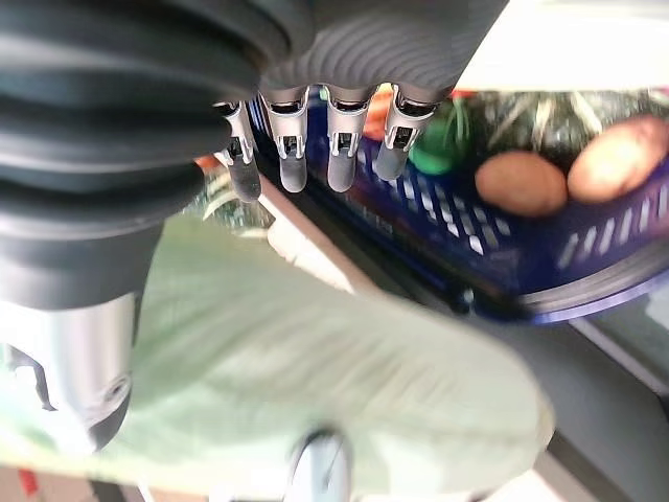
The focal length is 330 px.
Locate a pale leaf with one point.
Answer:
(314,388)

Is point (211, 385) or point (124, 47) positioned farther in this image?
point (211, 385)

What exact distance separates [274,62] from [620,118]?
440 millimetres

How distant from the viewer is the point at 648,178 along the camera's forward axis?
1.044 ft

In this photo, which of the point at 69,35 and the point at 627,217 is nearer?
the point at 69,35

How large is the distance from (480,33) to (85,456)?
15.2cm

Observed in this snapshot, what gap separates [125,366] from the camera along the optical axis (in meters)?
0.070

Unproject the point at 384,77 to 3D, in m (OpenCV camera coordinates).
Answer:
(0.017, -0.050, 0.088)

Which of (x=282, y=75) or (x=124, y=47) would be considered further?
(x=282, y=75)

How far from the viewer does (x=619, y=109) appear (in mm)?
339

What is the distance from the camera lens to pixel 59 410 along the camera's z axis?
0.199 ft

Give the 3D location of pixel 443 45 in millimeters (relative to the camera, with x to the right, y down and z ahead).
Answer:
(29, -52, 78)

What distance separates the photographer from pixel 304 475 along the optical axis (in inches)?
4.31

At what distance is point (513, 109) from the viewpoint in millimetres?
391

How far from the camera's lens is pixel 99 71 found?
39 millimetres

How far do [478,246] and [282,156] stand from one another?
309mm

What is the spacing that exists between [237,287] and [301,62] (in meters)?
0.072

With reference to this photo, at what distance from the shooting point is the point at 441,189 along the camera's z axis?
17.57 inches
